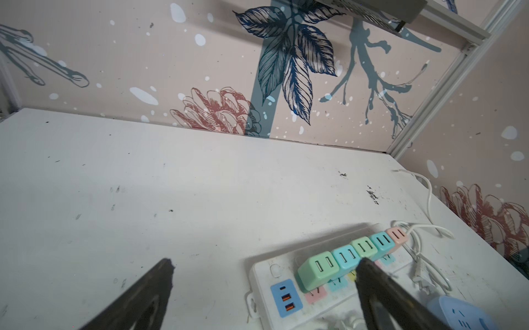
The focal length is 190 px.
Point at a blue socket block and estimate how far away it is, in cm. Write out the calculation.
Position in the image: (285, 294)
Edge pixels: (275, 302), (297, 293)
Size in pixels = sqrt((297 - 275)^2 + (302 - 293)^2) = 24 px
True size: about 3.1 cm
Distance from the camera = focal length * true size / size in pixels = 190 * 3.1 / 24 = 24.5 cm
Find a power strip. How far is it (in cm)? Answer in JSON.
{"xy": [272, 273], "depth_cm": 25.4}
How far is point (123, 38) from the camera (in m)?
0.409
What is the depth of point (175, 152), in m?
0.427
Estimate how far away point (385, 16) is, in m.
0.358
